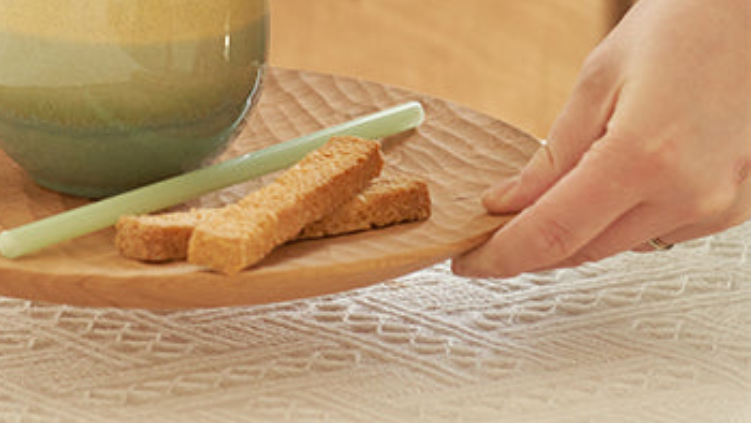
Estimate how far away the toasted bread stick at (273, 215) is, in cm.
124.4
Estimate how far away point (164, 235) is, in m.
1.237
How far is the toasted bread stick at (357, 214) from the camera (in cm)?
125.8
